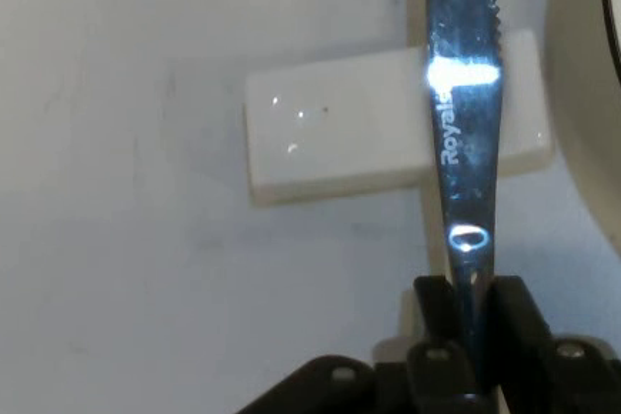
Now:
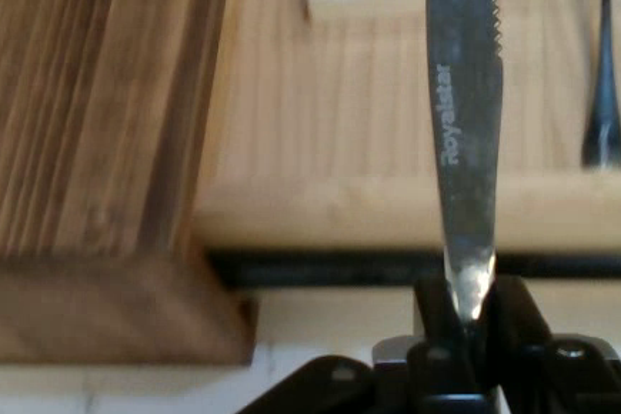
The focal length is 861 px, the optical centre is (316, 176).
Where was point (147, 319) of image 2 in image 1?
out of view
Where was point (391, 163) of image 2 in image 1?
out of view
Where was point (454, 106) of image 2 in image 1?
moved
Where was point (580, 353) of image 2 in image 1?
on the gripper
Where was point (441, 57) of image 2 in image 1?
moved
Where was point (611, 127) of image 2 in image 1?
out of view
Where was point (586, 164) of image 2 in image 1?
out of view
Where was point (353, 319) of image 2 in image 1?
out of view
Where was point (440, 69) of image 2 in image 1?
moved
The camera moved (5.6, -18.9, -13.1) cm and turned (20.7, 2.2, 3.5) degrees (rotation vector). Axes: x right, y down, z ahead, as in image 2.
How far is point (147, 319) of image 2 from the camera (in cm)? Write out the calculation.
Same point in image 1: out of view, so can't triangulate
Estimated depth ≈ 39.7 cm
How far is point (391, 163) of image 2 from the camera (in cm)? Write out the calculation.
Same point in image 1: out of view, so can't triangulate
Estimated depth ≈ 46.3 cm
